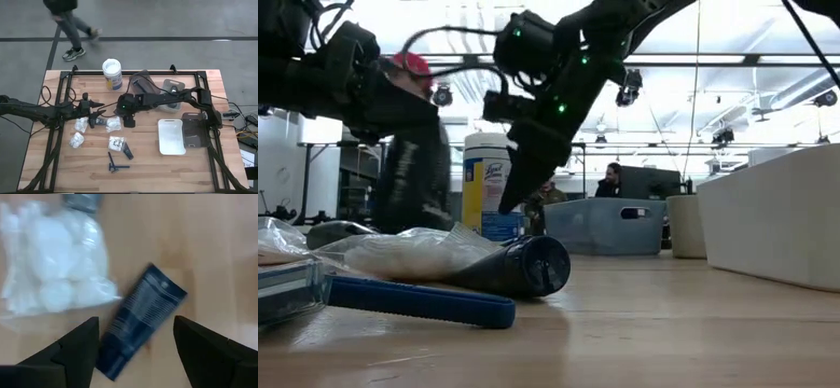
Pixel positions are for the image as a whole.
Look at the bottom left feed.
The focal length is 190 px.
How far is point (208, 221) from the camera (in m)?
0.20
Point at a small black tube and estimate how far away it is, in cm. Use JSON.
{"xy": [140, 319], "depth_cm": 14.9}
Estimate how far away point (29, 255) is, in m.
0.14
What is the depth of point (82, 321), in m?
0.16
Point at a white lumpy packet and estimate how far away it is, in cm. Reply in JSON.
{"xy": [57, 278], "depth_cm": 13.6}
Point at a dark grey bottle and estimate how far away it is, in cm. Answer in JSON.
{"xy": [81, 200], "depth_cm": 15.6}
